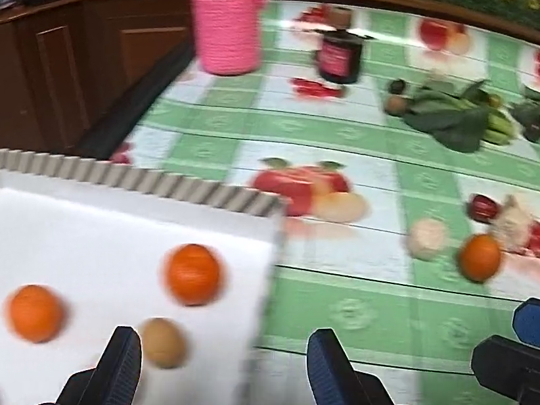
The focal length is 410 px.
To fit around the orange fruit located at <192, 267>, the fingers should spread 3.0 centimeters.
The depth of the dark jar located at <338, 57> is 42.5 centimeters.
